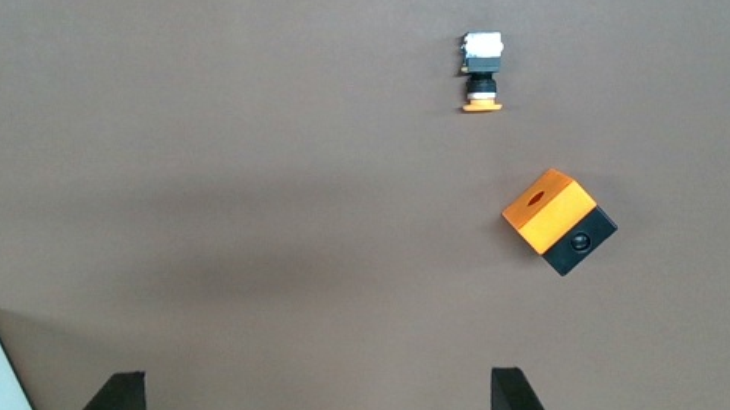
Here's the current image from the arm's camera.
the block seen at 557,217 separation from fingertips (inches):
17.3
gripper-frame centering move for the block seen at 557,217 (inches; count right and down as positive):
(8.0, 1.4)
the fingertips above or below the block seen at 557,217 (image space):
below
